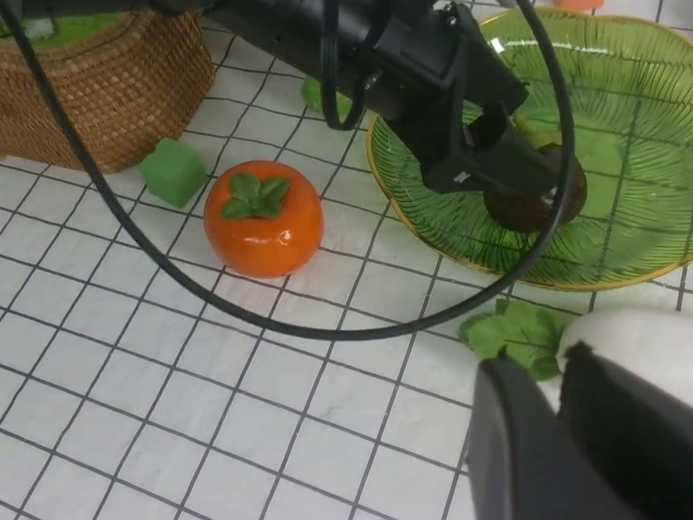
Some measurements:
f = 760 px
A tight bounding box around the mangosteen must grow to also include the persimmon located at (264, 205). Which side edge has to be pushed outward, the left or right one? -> left
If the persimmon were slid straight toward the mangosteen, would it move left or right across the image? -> right
